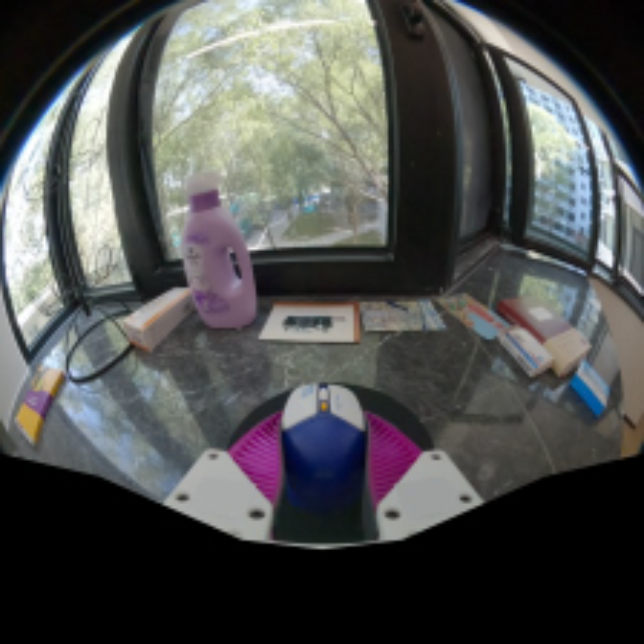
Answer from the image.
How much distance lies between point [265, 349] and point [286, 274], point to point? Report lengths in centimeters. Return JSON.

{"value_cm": 17.3}

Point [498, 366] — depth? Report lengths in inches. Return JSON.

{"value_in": 12.2}

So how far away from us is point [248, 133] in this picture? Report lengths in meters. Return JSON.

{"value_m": 0.374}

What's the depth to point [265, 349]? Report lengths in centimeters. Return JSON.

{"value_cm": 38.0}

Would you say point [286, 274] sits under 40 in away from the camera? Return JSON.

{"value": true}

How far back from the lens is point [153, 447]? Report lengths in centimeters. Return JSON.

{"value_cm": 22.4}

